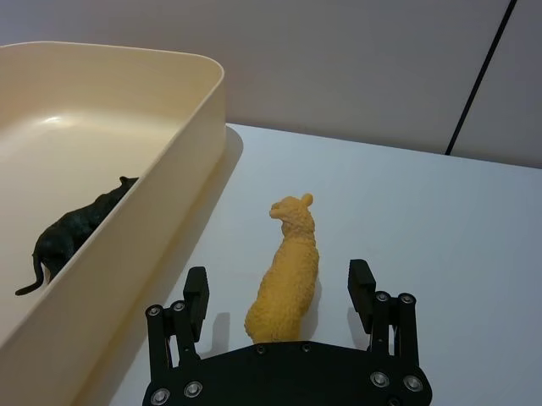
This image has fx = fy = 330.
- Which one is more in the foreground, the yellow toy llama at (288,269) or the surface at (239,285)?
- I'd say the yellow toy llama at (288,269).
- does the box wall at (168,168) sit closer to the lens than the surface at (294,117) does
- yes
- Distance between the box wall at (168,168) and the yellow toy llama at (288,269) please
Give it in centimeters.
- 9.9 cm or so.
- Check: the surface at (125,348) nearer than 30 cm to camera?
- yes
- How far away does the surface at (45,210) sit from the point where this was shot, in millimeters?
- About 280 mm from the camera.
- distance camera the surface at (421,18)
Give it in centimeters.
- The surface at (421,18) sits about 27.6 cm away.
